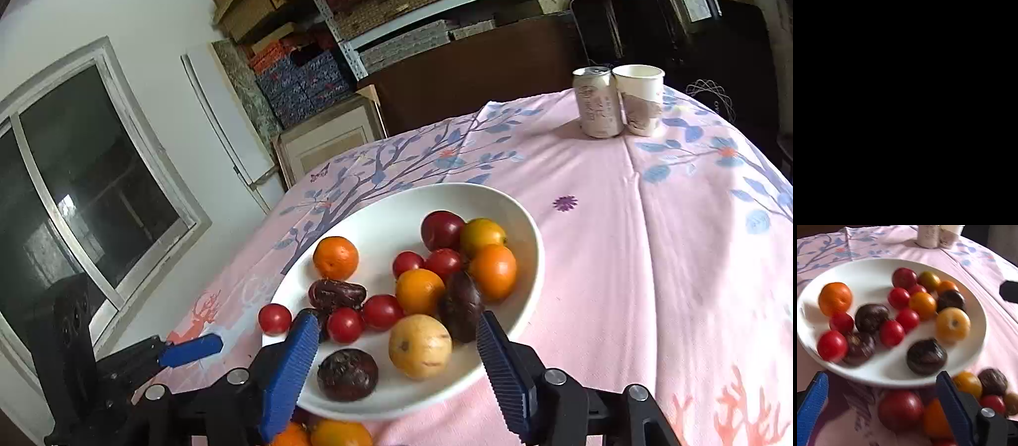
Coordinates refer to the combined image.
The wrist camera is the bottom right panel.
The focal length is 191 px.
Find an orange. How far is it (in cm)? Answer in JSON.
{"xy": [834, 298], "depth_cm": 23.4}
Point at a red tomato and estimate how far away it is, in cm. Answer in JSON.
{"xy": [832, 344], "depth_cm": 16.9}
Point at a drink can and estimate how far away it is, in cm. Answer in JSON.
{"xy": [928, 232], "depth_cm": 46.6}
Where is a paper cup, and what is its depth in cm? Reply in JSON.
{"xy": [950, 232], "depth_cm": 46.7}
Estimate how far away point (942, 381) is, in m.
0.10
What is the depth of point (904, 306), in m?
0.26
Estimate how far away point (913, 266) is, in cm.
33.2
